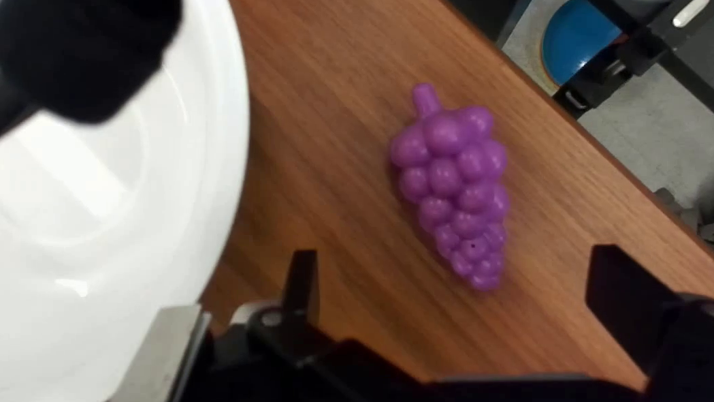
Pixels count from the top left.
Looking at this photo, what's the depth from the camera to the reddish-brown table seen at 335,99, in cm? Approximately 22.8 cm
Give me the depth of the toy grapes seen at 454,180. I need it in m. Approximately 0.186 m
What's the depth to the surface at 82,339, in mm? Approximately 201 mm
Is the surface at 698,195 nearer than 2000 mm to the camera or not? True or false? True
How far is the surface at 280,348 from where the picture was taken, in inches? Approximately 4.1 in
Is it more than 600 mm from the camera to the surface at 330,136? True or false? False
